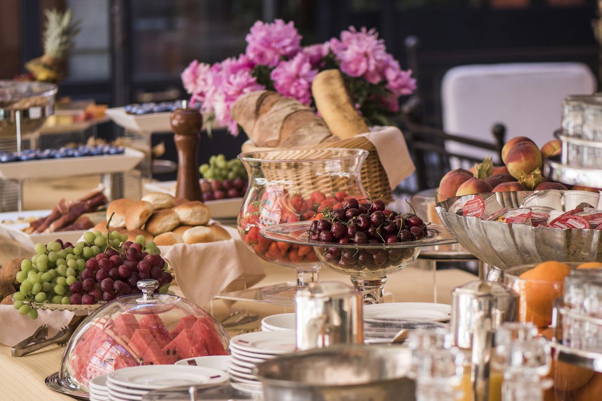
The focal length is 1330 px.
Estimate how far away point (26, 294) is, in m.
2.164
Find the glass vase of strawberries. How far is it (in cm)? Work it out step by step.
Position in the image: (296, 197)
Endpoints: (255, 252), (334, 148)
Span in the image = √((334 - 255)² + (252 - 148)²) = 131 px
Actual span ≈ 22.2 cm
Distance from the camera = focal length · actual span / span in the image = 1330 · 22.2 / 131 = 225.4 cm
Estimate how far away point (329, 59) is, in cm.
301.8
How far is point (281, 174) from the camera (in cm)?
223.3
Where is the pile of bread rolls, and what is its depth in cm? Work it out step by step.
Position in the image: (163, 220)
Endpoints: (106, 214), (229, 234)
Span in the image = √((229 - 106)² + (234 - 214)²) = 125 px
Actual span ≈ 23.3 cm
Distance from the camera = focal length · actual span / span in the image = 1330 · 23.3 / 125 = 247.9 cm
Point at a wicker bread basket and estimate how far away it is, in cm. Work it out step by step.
Position in the image: (368, 167)
Endpoints: (248, 140), (387, 177)
Span in the image = √((387 - 248)² + (177 - 140)²) = 144 px
Actual span ≈ 29.0 cm
Distance from the camera = focal length · actual span / span in the image = 1330 · 29.0 / 144 = 267.8 cm
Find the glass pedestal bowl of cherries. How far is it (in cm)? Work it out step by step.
Position in the image: (363, 241)
Endpoints: (260, 232), (455, 241)
Span in the image = √((455 - 260)² + (241 - 232)²) = 195 px
Actual span ≈ 29.6 cm
Distance from the camera = focal length · actual span / span in the image = 1330 · 29.6 / 195 = 201.9 cm
